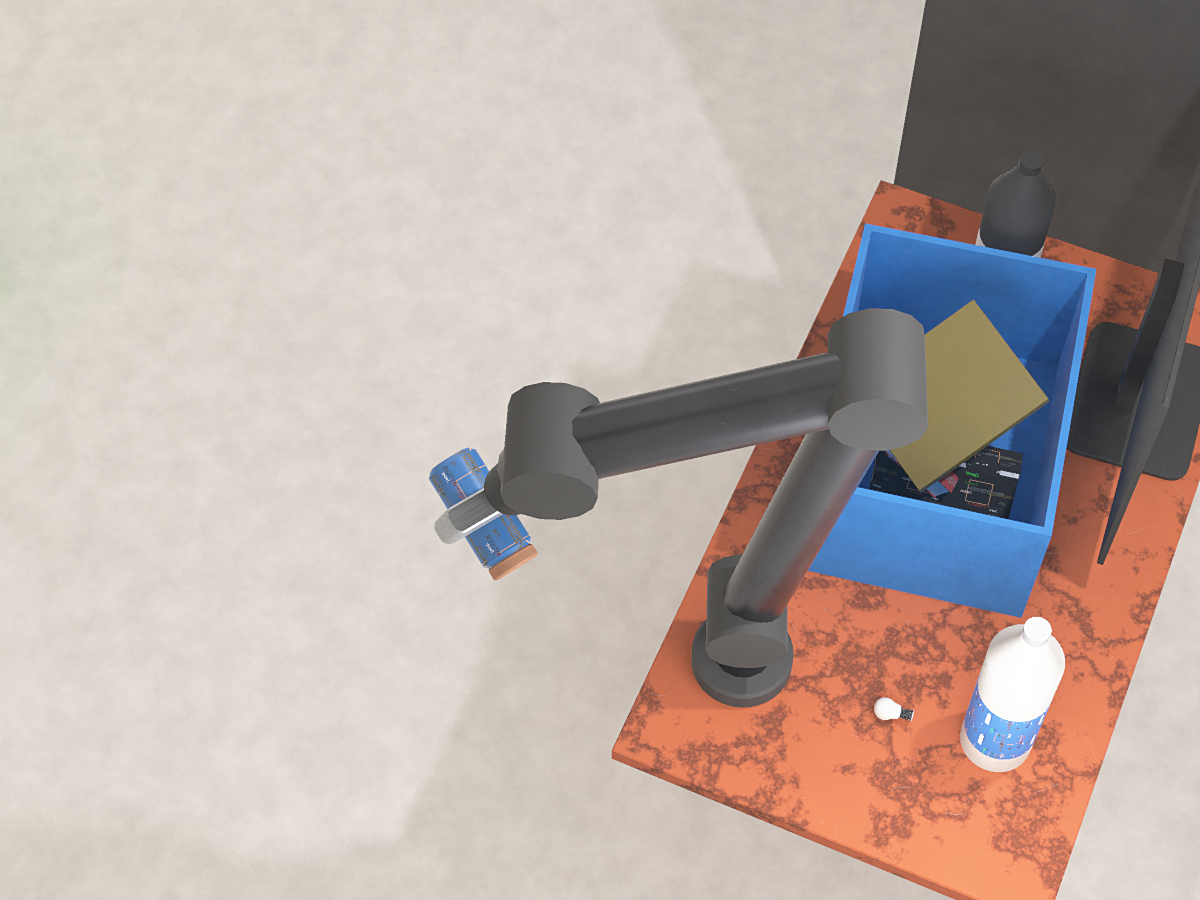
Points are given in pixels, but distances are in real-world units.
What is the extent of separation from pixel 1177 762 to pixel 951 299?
116.1 centimetres

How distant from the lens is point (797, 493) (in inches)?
87.49

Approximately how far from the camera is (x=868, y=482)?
277.7 centimetres

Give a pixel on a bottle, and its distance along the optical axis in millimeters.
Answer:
(1012, 695), 2382 millimeters

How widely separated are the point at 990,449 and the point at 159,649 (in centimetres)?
164.0

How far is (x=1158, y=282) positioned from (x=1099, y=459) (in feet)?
0.949

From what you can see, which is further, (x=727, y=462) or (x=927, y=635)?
(x=727, y=462)

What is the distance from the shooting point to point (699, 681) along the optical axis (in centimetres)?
262.0

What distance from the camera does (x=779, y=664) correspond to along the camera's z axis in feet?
8.560

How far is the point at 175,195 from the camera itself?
164.86 inches

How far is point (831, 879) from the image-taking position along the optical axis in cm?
345.1

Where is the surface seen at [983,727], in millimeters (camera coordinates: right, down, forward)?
(455, 329, 2488)

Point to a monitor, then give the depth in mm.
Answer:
(1144, 384), 2734 mm

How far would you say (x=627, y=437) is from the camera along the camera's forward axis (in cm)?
207.1

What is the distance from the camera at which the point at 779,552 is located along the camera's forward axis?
2.321 metres

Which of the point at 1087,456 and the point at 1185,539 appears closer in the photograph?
the point at 1087,456

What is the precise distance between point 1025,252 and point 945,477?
1.061 feet

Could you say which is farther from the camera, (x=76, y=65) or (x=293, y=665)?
(x=76, y=65)

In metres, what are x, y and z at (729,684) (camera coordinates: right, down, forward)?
(0.160, 0.290, 2.596)
